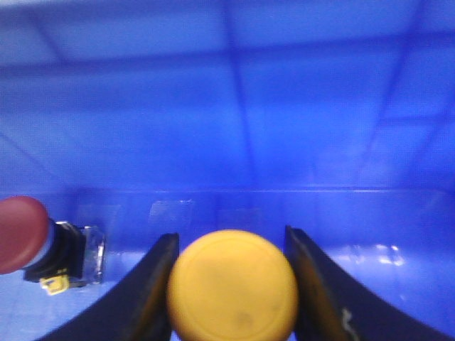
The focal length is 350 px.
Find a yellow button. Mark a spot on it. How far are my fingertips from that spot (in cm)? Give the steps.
Where the fingertips would meet: pixel (232, 257), depth ≈ 11.7 cm
Yellow button: pixel (232, 285), depth ≈ 9.2 cm
Forward = object depth − fingertip depth = 9.2 − 11.7 = -2.5 cm
Right of the fingertips ≈ 0.0 cm
Down from the fingertips ≈ 0.1 cm
Total distance = √(forward² + right² + down²) = √((-2.5)² + 0.0² + 0.1²) = 2.5 cm
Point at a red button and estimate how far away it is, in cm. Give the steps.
Pixel: (24, 219)
Edges: (24, 196), (24, 266)
Apparent size = 266 − 196 = 70 px
Real size ≈ 3.4 cm
Depth = focal length × real size / apparent size = 350 × 3.4 / 70 = 17.0 cm
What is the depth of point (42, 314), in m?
0.21
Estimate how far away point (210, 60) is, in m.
0.13
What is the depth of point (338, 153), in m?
0.18
